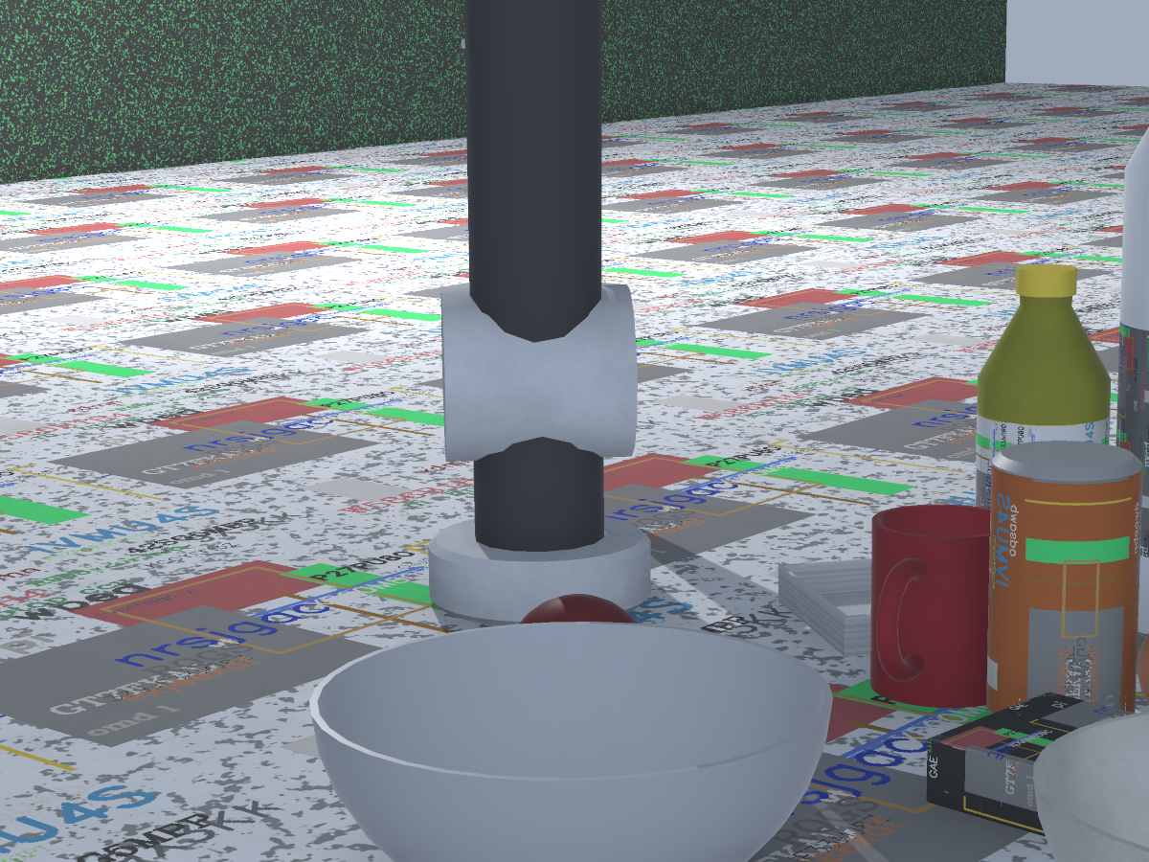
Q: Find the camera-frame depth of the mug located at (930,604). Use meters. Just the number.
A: 1.10
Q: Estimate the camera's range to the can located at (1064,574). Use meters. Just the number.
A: 1.05
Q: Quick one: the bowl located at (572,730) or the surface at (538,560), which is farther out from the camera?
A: surface at (538,560)
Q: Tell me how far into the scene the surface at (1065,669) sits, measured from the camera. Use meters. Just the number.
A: 1.06
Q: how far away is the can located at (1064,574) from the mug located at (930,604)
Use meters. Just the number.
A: 0.08
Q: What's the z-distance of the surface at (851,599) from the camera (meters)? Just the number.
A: 1.29
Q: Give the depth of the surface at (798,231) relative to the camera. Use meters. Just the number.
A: 2.97
